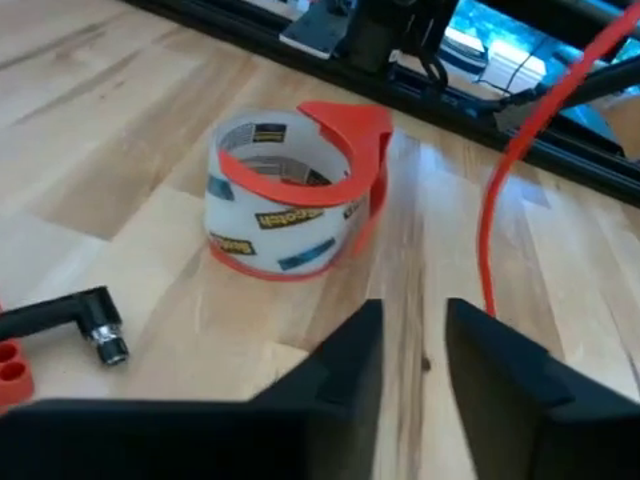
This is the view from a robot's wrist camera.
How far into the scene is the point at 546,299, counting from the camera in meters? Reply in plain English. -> The image puts the point at 546,299 at a depth of 0.282 meters.
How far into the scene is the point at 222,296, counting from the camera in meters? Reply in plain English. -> Judging by eye, the point at 222,296 is 0.215 meters from the camera.
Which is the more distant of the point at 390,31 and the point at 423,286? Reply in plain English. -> Given the point at 390,31 and the point at 423,286, the farther one from the lens is the point at 390,31.
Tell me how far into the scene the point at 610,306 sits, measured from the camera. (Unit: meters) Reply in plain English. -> Relative to the camera, the point at 610,306 sits at a depth of 0.297 meters.
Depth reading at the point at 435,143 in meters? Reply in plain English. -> The depth at the point at 435,143 is 0.403 meters.
